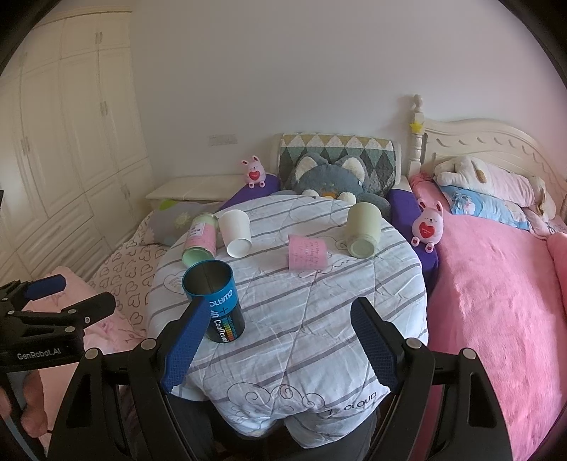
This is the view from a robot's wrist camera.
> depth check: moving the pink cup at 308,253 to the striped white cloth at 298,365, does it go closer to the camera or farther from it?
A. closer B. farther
A
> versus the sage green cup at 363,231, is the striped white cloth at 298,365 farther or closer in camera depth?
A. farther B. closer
B
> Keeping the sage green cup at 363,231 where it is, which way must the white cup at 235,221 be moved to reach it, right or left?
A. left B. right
B
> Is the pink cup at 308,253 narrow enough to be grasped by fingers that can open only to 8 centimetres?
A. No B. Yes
B
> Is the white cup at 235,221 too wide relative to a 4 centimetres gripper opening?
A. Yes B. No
A
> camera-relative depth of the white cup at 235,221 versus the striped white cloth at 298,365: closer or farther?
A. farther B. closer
A
